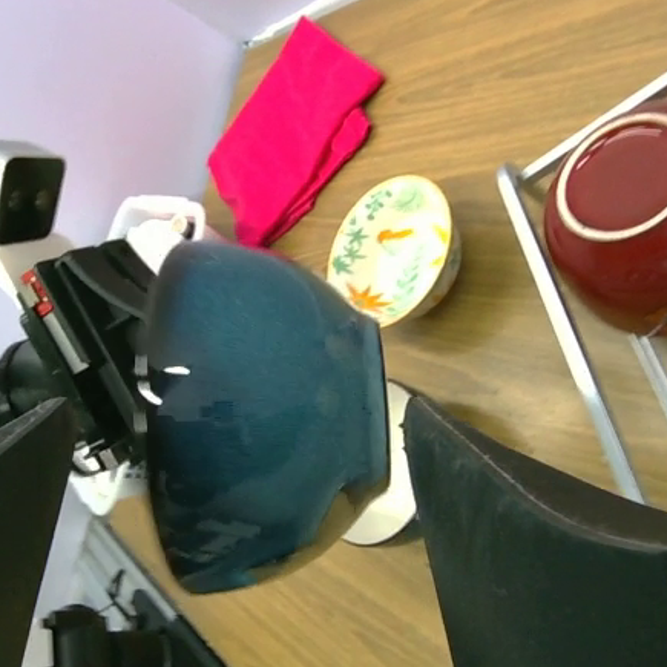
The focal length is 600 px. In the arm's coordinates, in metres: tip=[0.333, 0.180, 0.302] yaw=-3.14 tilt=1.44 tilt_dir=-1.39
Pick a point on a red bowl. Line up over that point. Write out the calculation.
Red bowl: pixel (647, 200)
Going straight down, the gripper lands at: (316, 432)
Error right in the image: about 0.060 m
Error up in the image: about 0.115 m
Image right, in the arm's axes = (cos(yaw), sin(yaw)) = (cos(-3.14), sin(-3.14)) = (-1.000, -0.002)
Image up, in the arm's axes = (-sin(yaw), cos(yaw)) = (0.002, -1.000)
Move = error right * image right + error up * image up = 0.060 * (-1.000, -0.002) + 0.115 * (0.002, -1.000) = (-0.060, -0.115) m
Goal = tip + move = (0.333, 0.180) + (-0.060, -0.115) = (0.273, 0.065) m
Distance to move = sqrt((-0.060)^2 + (-0.115)^2) = 0.130 m
Lined up already (within 0.02 m)? 0.130 >= 0.02, so no
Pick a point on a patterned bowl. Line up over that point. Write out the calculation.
Patterned bowl: pixel (396, 256)
Going straight down, the gripper lands at: (316, 432)
Error right in the image: about -0.144 m, after correcting for the viewing angle (in raw pixels, the point is right of the landing spot)
Error up in the image: about 0.236 m
Image right, in the arm's axes = (cos(yaw), sin(yaw)) = (cos(-3.14), sin(-3.14)) = (-1.000, -0.002)
Image up, in the arm's axes = (-sin(yaw), cos(yaw)) = (0.002, -1.000)
Move = error right * image right + error up * image up = -0.144 * (-1.000, -0.002) + 0.236 * (0.002, -1.000) = (0.144, -0.236) m
Goal = tip + move = (0.333, 0.180) + (0.144, -0.236) = (0.477, -0.056) m
Distance to move = sqrt(0.144^2 + (-0.236)^2) = 0.276 m
Lined up already (within 0.02 m)? 0.276 >= 0.02, so no
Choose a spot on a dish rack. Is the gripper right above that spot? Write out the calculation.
Dish rack: pixel (519, 184)
Going straight down, the gripper lands at: (316, 432)
Error right in the image: about -0.004 m
Error up in the image: about 0.184 m
Image right, in the arm's axes = (cos(yaw), sin(yaw)) = (cos(-3.14), sin(-3.14)) = (-1.000, -0.002)
Image up, in the arm's axes = (-sin(yaw), cos(yaw)) = (0.002, -1.000)
Move = error right * image right + error up * image up = -0.004 * (-1.000, -0.002) + 0.184 * (0.002, -1.000) = (0.004, -0.184) m
Goal = tip + move = (0.333, 0.180) + (0.004, -0.184) = (0.337, -0.004) m
Distance to move = sqrt(0.004^2 + (-0.184)^2) = 0.184 m
Lined up (within 0.02 m)? 0.184 >= 0.02, so no
